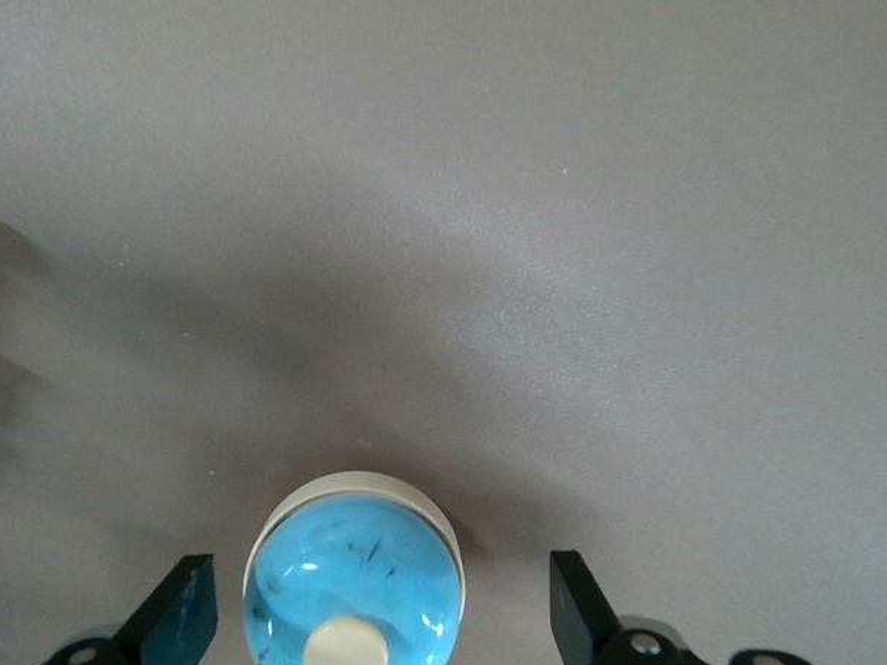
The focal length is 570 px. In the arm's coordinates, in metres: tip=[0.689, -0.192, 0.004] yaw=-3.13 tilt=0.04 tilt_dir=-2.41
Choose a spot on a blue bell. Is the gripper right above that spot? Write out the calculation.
Blue bell: at (355, 589)
Where the gripper would land: (382, 562)
Gap right in the image ≈ -0.006 m
Gap up in the image ≈ 0.006 m (as if seen from straight overhead; perspective puts the point's pixel below the landing spot)
Image right, in the arm's axes = (cos(yaw), sin(yaw)) = (cos(-3.13), sin(-3.13)) = (-1.000, -0.012)
Image up, in the arm's axes = (-sin(yaw), cos(yaw)) = (0.012, -1.000)
Move = gap right × image right + gap up × image up = -0.006 × (-1.000, -0.012) + 0.006 × (0.012, -1.000) = (0.006, -0.006) m
New position = tip + move = (0.689, -0.192) + (0.006, -0.006) = (0.695, -0.198) m
Length of the move = √(0.006² + (-0.006)²) = 0.008 m
Lined up (within 0.02 m)? 0.008 < 0.02, so yes
